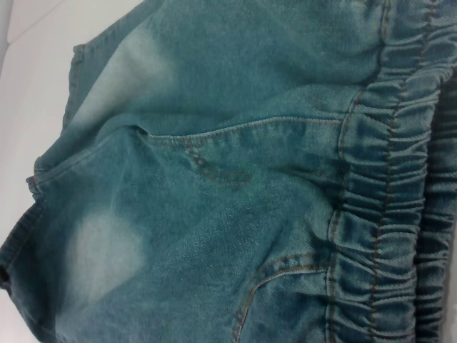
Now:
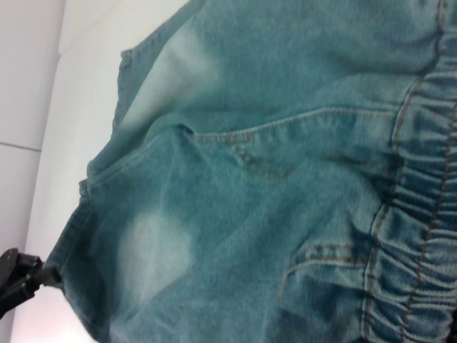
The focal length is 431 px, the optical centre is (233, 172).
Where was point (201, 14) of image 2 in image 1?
[156, 15]
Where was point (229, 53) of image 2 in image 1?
[184, 56]
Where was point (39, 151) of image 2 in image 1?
out of view
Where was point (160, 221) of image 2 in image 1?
[111, 222]
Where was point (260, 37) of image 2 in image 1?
[215, 42]
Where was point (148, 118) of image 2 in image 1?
[100, 117]
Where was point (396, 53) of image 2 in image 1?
[342, 66]
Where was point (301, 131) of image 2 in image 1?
[252, 137]
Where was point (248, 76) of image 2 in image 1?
[203, 80]
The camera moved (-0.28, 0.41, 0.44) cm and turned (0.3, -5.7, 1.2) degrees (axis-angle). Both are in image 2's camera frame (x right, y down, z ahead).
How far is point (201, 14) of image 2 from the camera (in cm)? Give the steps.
Same point in image 1: (156, 15)
Lens distortion: small
With the camera's turn undone = (156, 15) rotated by (-0.3, 5.7, -1.2) degrees = (197, 21)
Disparity in y = 21 - 14 = 7 px, too small to triangulate
Depth ~ 35.2 cm
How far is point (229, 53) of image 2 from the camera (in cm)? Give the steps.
Same point in image 1: (184, 56)
Lens distortion: small
With the camera's turn undone = (184, 56) rotated by (-0.3, 5.7, -1.2) degrees = (225, 60)
Disparity in y = 60 - 53 = 7 px, too small to triangulate
Depth ~ 34.4 cm
